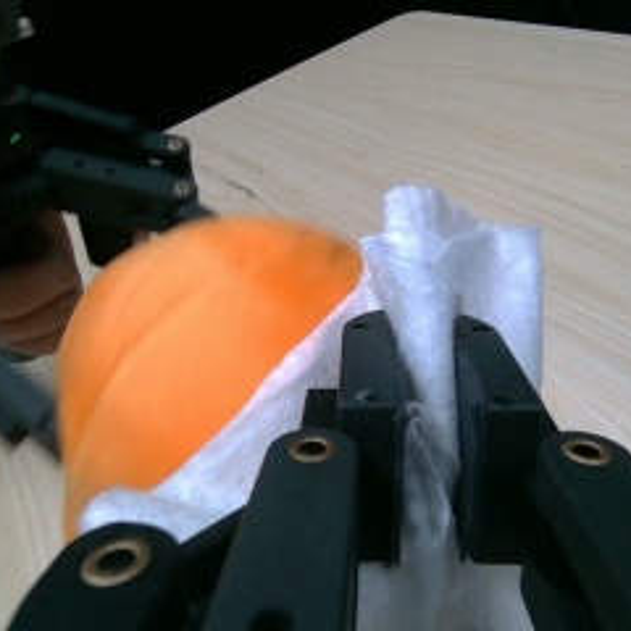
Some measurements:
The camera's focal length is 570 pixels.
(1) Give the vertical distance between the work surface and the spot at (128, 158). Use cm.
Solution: 12.2cm.
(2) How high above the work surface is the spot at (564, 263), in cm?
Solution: 0.0cm.
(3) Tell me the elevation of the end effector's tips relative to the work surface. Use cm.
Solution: 11.4cm.
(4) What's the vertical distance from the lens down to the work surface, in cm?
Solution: 19.7cm.
